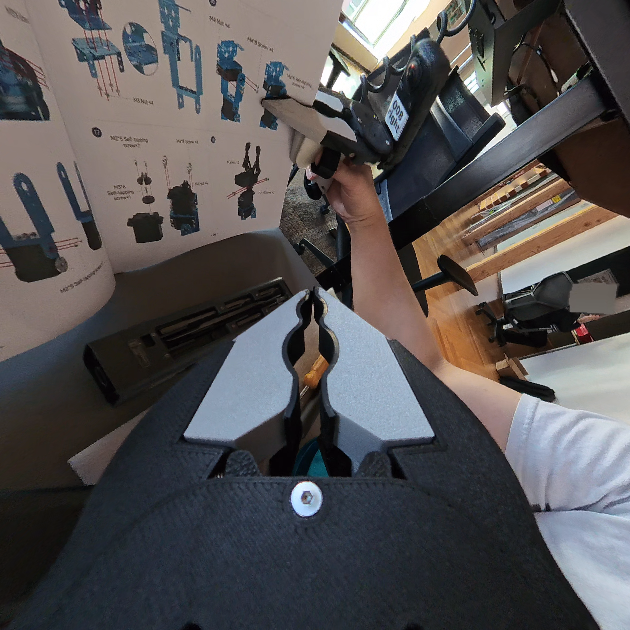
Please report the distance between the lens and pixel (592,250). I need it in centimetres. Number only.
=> 474.6
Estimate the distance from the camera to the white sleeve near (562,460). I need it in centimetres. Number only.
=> 26.7
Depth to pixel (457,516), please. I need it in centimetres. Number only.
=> 4.7
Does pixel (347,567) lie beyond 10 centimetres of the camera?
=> No
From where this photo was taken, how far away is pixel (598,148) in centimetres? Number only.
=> 72.9
